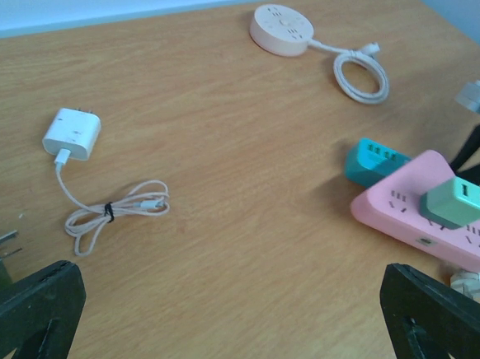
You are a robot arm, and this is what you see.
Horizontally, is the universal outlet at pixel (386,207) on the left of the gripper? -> no
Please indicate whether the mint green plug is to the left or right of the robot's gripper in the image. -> right
